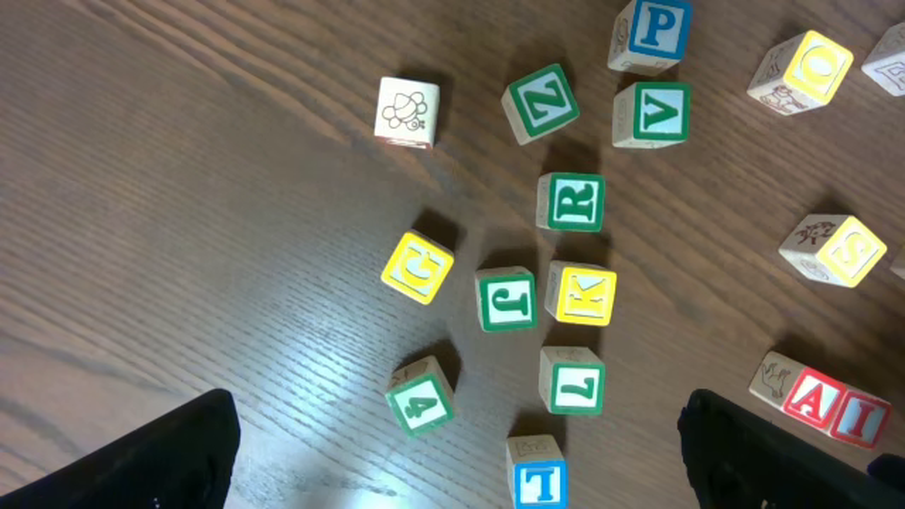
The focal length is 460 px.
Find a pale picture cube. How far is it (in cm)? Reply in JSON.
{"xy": [410, 98], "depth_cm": 23.6}
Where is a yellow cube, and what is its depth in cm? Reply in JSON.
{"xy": [419, 266], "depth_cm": 24.6}
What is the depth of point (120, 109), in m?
0.26
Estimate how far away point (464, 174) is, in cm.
27.1
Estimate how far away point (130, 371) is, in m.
0.28
